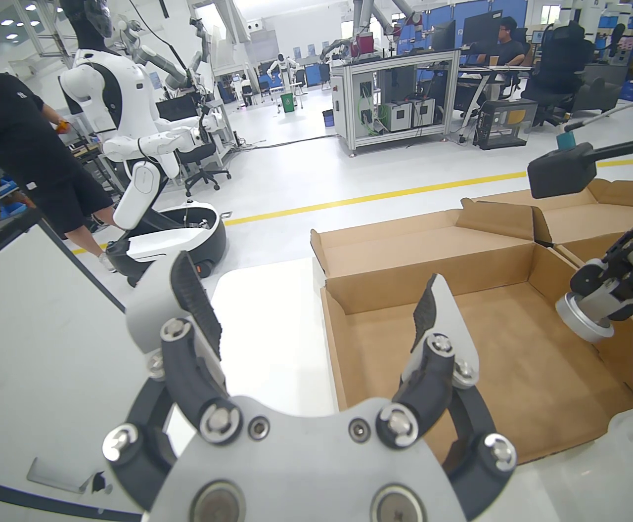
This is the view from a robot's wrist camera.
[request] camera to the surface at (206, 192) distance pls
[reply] 2.759 m
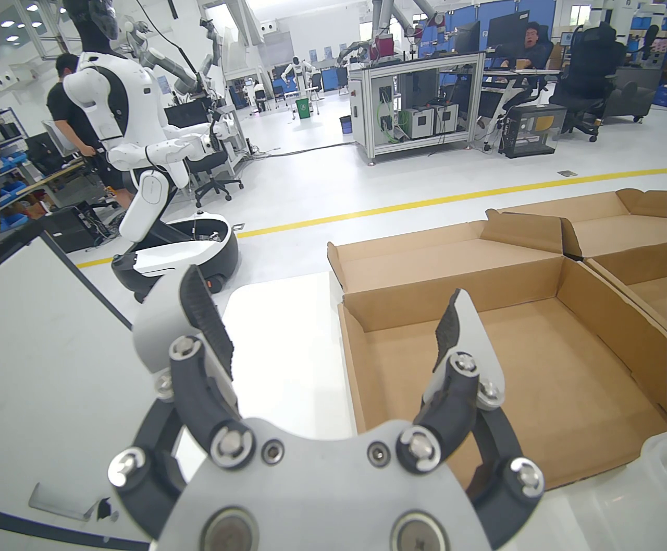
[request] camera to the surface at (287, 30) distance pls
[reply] 4.973 m
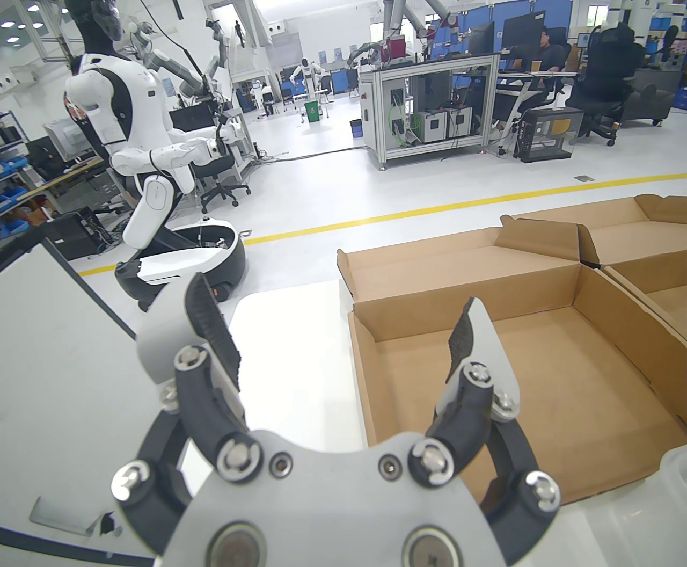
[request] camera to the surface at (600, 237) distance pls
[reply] 0.429 m
